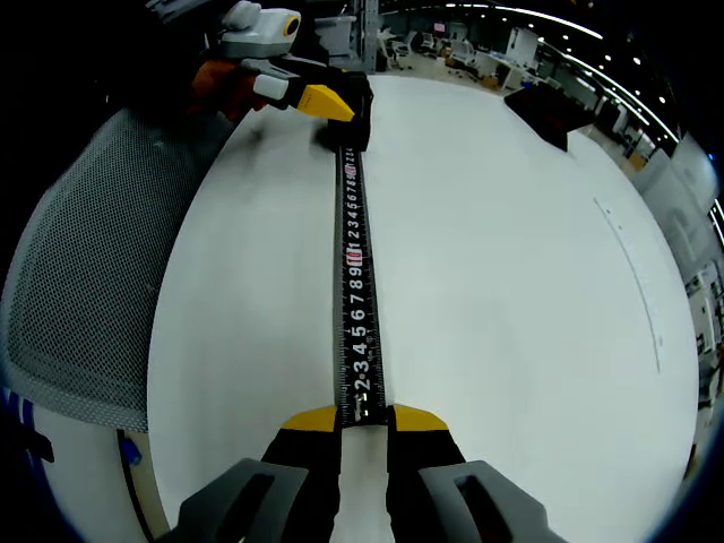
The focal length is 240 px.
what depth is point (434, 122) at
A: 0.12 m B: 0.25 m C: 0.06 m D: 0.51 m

B

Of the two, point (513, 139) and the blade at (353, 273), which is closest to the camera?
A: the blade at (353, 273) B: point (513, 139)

A

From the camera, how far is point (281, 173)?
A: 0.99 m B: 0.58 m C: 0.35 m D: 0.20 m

D

